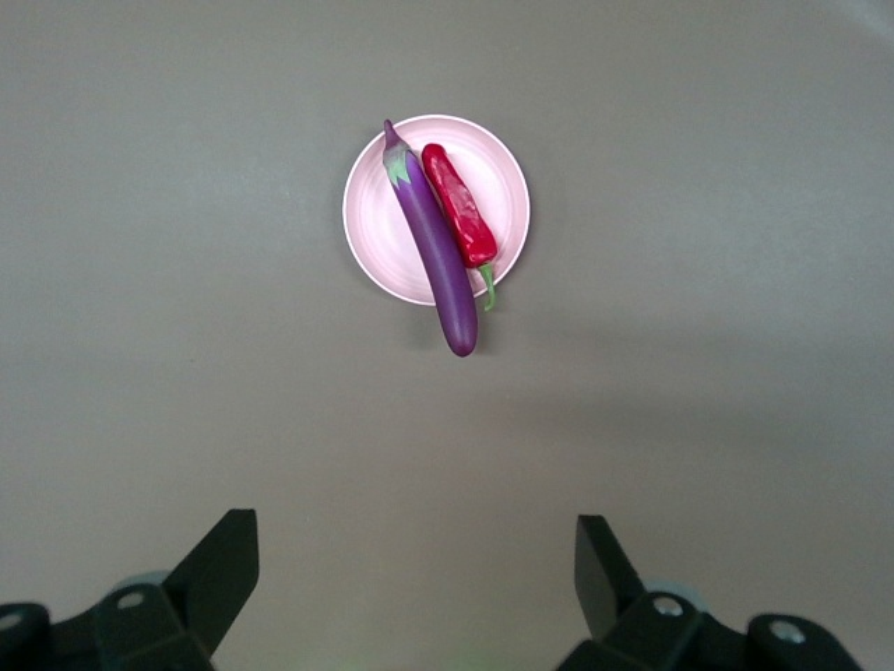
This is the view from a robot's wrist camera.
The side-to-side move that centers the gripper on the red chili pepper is 3.1 cm right.
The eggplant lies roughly 41.5 cm from the fingertips.
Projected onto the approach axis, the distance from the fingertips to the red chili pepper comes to 40.2 cm.
